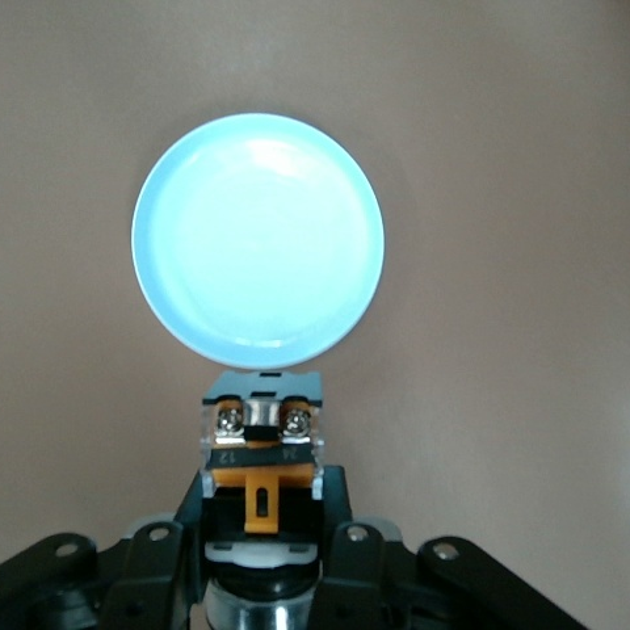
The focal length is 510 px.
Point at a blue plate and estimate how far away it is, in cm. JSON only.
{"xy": [259, 222], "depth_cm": 38.7}
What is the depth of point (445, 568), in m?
0.104
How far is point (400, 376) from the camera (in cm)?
41.9
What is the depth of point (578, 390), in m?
0.425
